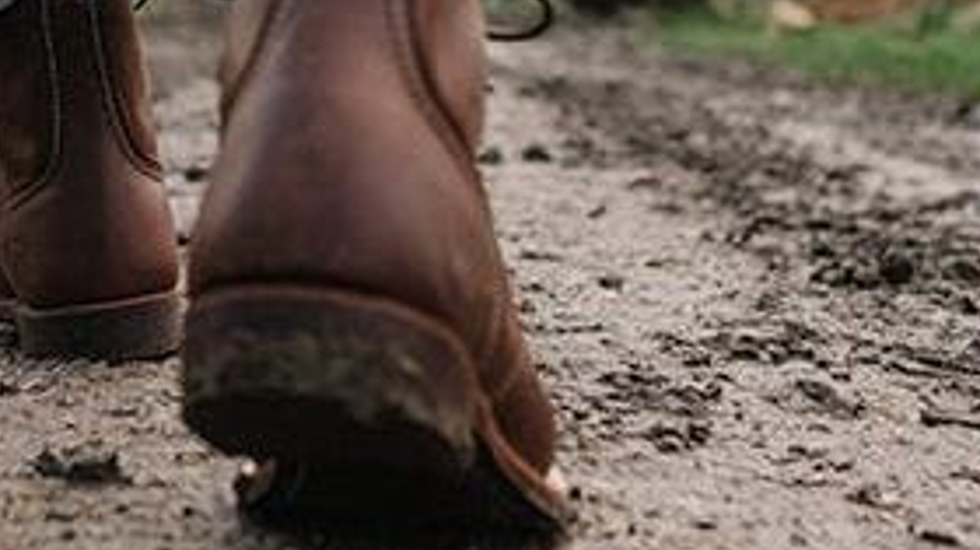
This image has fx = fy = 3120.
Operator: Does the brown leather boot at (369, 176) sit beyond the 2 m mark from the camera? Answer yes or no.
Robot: no
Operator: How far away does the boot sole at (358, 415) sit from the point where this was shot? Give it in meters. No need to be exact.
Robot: 0.84
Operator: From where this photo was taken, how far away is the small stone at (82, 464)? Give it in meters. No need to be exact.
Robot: 1.04
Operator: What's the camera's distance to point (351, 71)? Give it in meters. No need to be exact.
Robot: 0.89
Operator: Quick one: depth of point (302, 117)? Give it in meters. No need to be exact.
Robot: 0.88
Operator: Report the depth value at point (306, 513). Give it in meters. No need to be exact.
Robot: 0.95
